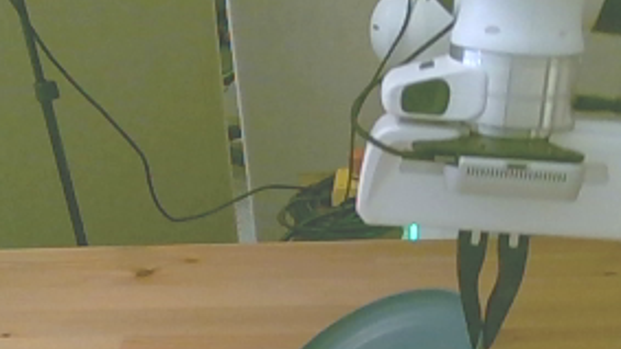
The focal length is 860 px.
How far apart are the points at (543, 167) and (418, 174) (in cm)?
8.4
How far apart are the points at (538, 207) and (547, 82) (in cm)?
9.1
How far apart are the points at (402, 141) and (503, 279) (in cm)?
12.8
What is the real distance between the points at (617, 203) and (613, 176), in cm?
1.9
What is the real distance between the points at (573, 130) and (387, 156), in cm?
12.5
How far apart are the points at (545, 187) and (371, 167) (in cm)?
11.9
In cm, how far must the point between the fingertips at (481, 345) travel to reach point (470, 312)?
3.6
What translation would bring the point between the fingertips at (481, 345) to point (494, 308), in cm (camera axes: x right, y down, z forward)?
0.5, -2.9, -2.5
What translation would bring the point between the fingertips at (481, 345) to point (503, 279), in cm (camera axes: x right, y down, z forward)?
1.0, -4.9, -3.5
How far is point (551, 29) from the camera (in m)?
0.53
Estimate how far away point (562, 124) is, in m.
0.56
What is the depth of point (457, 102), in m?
0.55
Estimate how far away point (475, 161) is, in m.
0.58
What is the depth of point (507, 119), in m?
0.54
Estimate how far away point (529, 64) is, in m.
0.53
